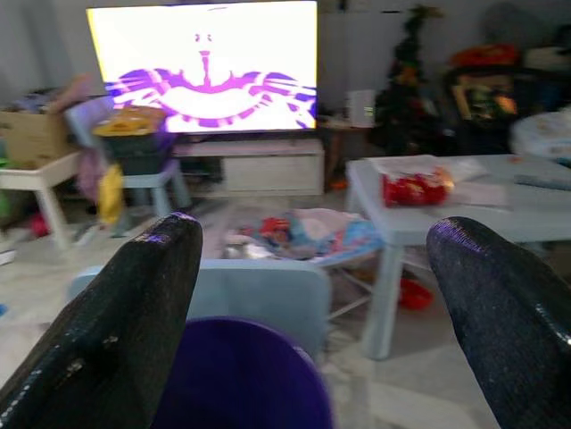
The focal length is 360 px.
What's the z-distance of point (252, 333) from the camera, in centimeters?
Answer: 47.0
Determine the distance from point (534, 315) to point (412, 387). I need it in centimeters.
Answer: 111.9
Estimate the depth separation of point (401, 389) relative to point (447, 283). I need it in centimeters.
Answer: 92.3
Which object, point (380, 223) or point (534, 315), has more distance to the camera?
Answer: point (380, 223)
Need depth of point (265, 333) from the camera. I need it in centimeters.
Answer: 46.0
How long would a straight line from point (265, 333) to point (447, 283) be, in centimeters?
Answer: 40.0
